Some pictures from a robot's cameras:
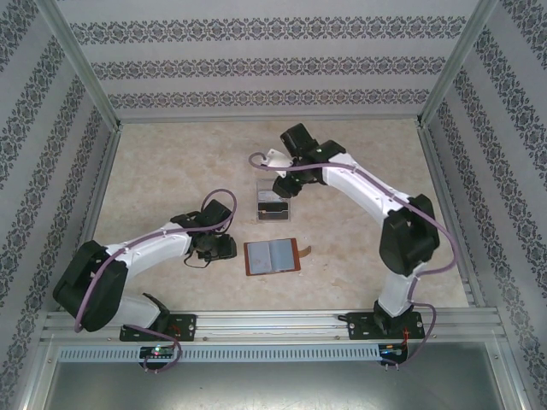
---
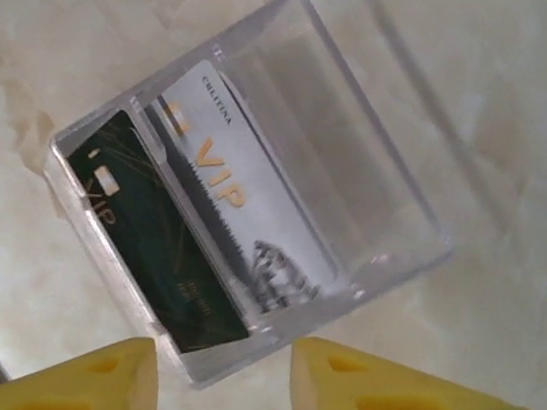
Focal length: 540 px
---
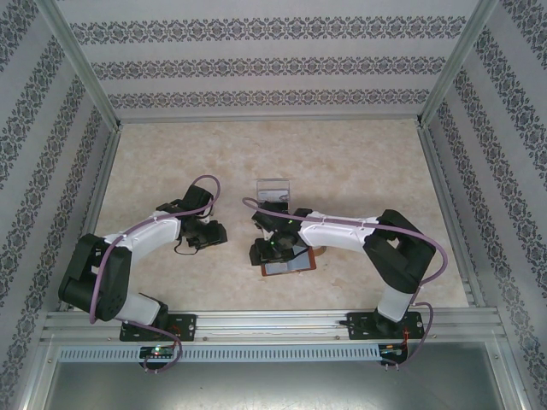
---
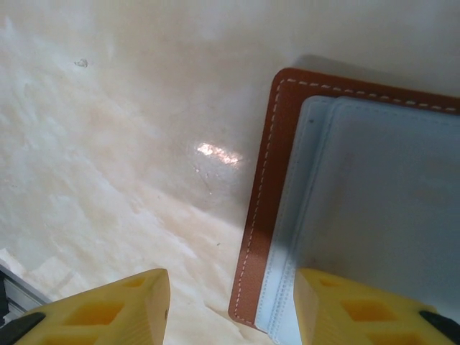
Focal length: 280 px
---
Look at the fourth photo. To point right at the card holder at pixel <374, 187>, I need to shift 4.1 cm to the right and 3.4 cm up.
